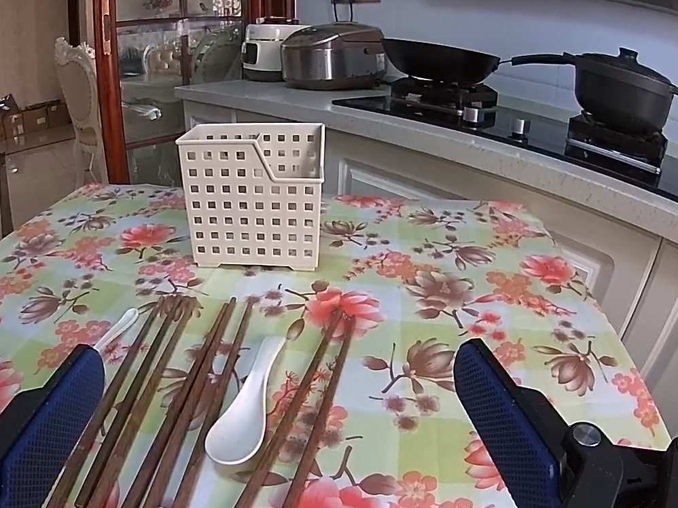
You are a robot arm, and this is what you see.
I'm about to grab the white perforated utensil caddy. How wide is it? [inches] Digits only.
5.6
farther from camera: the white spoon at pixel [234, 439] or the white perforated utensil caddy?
white perforated utensil caddy
